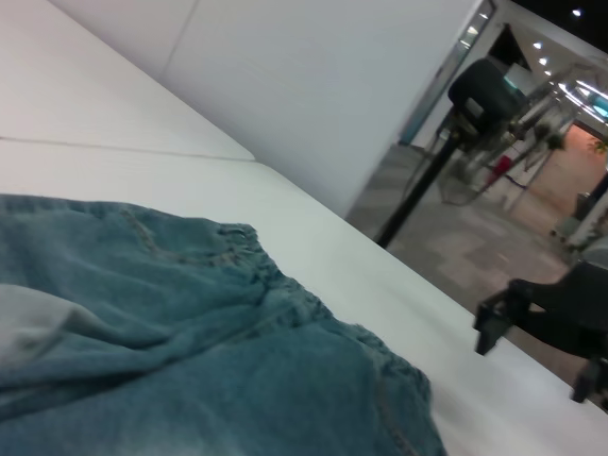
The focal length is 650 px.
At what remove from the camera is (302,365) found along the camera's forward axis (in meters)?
0.42

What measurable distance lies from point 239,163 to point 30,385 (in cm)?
62.1

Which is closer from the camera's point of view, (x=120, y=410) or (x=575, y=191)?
(x=120, y=410)

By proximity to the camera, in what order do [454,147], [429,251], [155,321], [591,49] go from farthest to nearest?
[591,49], [429,251], [454,147], [155,321]

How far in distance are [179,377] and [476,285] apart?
325.3cm

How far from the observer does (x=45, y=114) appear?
644mm

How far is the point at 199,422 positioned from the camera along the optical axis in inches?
13.12

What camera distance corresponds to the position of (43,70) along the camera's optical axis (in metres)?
0.77

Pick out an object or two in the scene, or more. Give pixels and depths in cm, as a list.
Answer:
- stand (465, 116): 160.8 cm
- waist (284, 286): 51.3 cm

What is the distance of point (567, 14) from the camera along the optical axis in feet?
21.38

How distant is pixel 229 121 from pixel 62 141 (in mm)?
413

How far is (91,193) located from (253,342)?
0.22 m

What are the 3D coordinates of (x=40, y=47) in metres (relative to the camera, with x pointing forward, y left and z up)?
(0.850, 0.342, 0.235)

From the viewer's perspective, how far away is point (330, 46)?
36.40 inches

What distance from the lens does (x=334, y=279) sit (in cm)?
67.1

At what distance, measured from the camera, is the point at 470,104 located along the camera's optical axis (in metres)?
1.59

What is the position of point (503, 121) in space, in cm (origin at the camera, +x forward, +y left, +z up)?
(155.4, -47.2, 25.2)

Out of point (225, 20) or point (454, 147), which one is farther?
point (454, 147)
